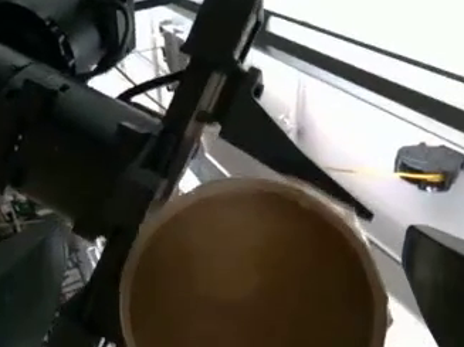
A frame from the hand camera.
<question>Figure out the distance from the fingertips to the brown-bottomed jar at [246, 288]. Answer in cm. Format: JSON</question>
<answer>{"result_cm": 1.0}</answer>
